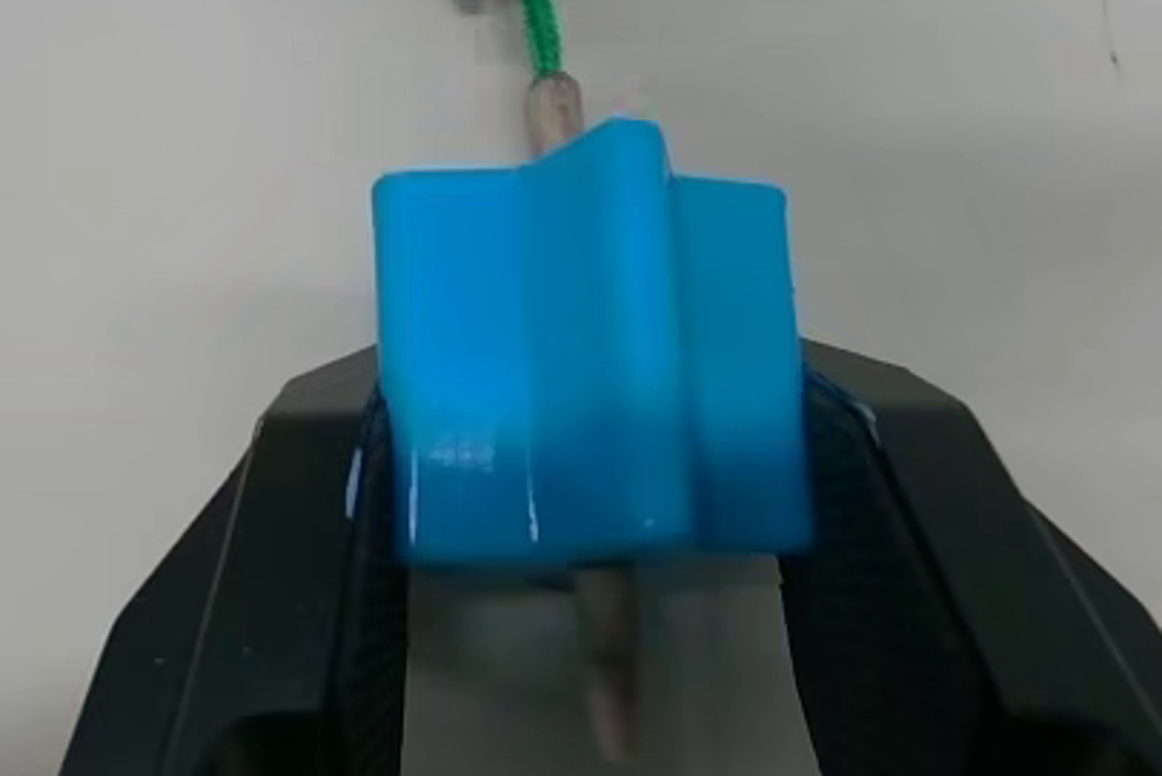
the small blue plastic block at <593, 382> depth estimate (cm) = 7
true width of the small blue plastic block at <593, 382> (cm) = 3
